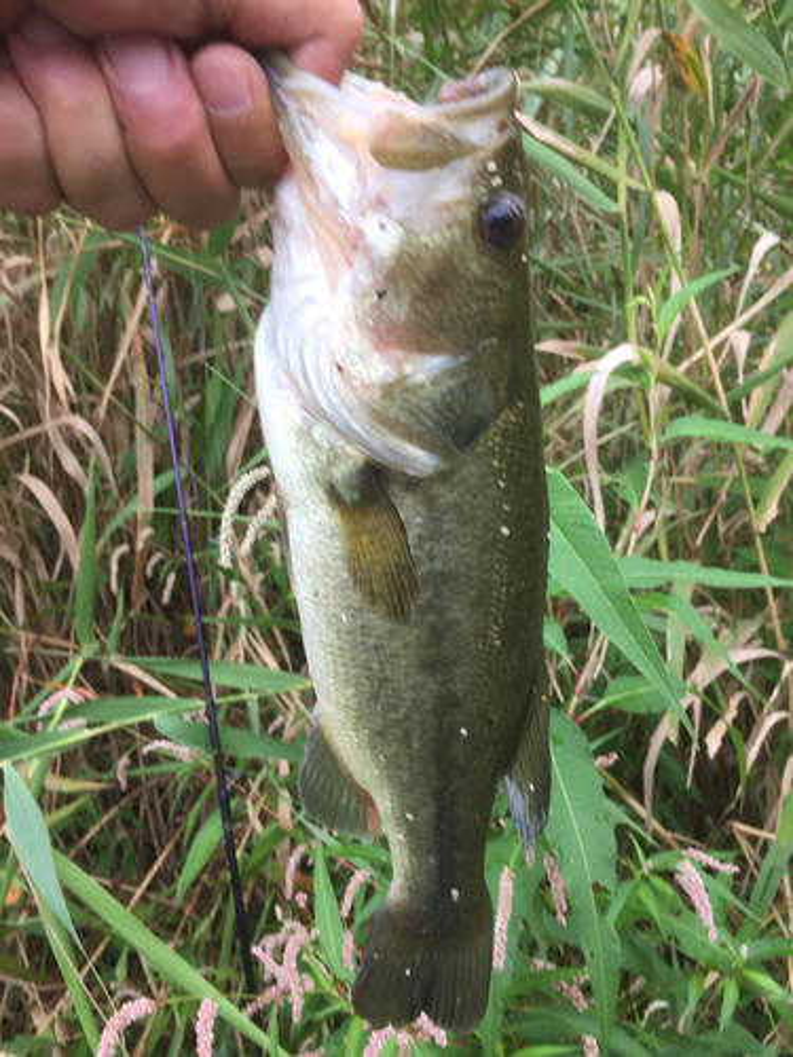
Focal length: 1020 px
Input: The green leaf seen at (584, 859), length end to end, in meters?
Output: About 0.130 m.
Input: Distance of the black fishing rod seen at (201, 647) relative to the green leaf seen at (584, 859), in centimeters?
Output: About 17.8 cm.
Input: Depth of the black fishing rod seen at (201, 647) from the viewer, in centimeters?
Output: About 43.5 cm.
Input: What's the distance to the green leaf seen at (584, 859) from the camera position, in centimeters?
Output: About 39.3 cm.
